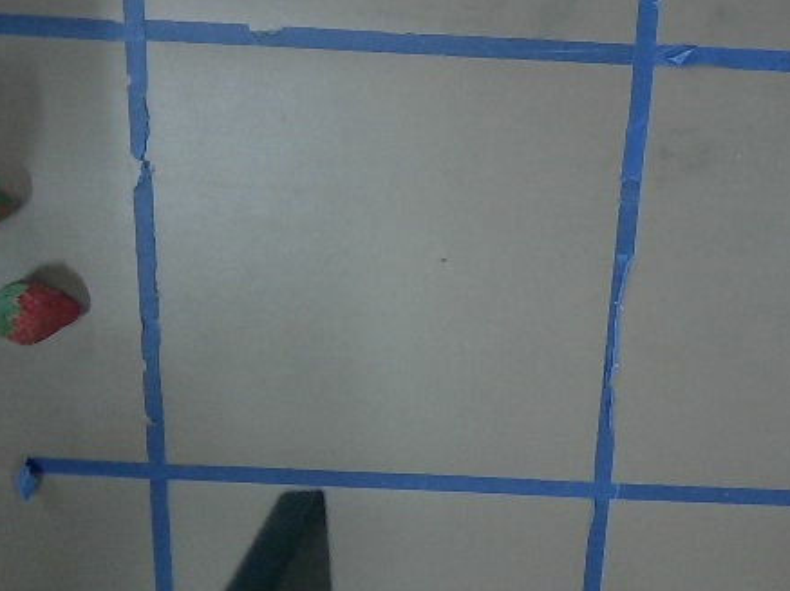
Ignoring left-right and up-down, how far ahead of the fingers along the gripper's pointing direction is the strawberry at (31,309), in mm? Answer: Approximately 240 mm
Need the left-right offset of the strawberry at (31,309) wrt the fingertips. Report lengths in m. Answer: 0.247 m to the left
